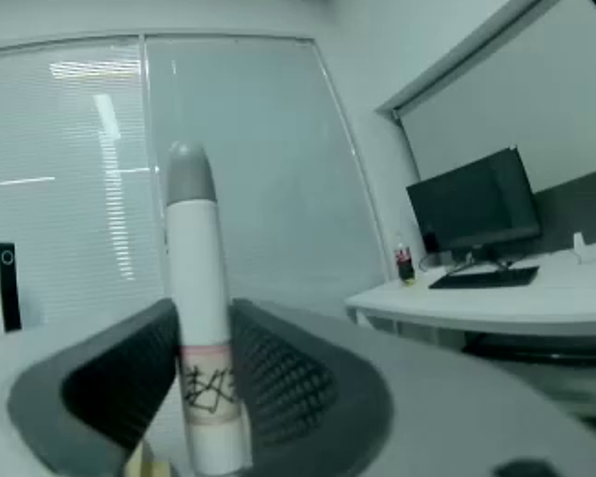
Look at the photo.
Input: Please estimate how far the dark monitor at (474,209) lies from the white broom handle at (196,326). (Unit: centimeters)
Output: 139.1 cm
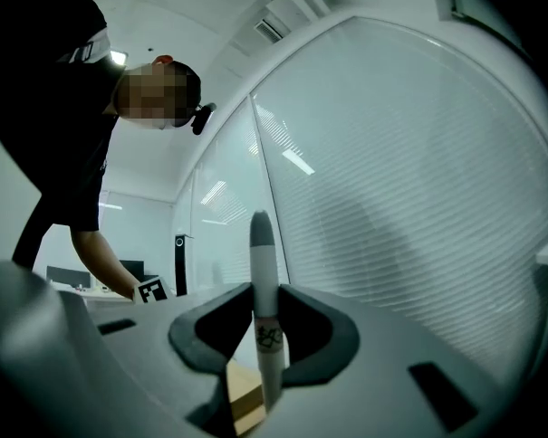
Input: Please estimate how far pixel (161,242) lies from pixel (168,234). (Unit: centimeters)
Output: 17.0 cm
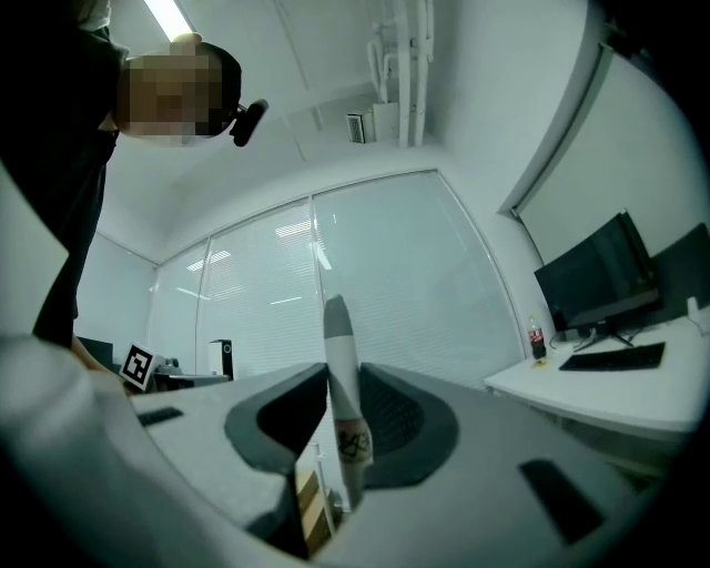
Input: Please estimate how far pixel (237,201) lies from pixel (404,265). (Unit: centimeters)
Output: 180.6 cm
